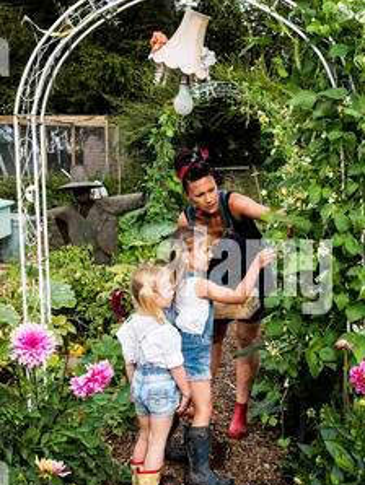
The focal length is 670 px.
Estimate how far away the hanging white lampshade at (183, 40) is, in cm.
316.0
